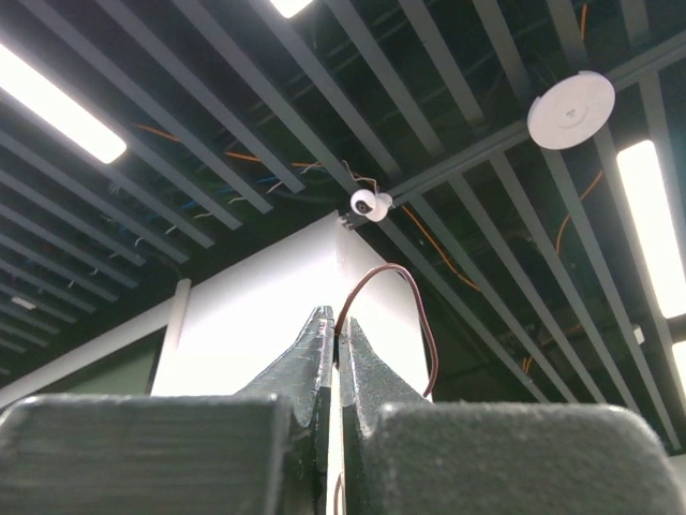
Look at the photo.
(1) What is the distance between the camera and pixel (270, 346) (m)? Return JSON.
Solution: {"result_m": 1.41}
(2) Give the depth of pixel (406, 89) relative to the camera. Give it in m. Return JSON.
Solution: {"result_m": 1.35}
(3) Would you say pixel (161, 490) or pixel (682, 459) is farther from the camera? Return JSON.
Solution: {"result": "pixel (682, 459)"}
(4) Depth reading at pixel (635, 192) (m)? Return JSON.
Solution: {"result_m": 1.56}
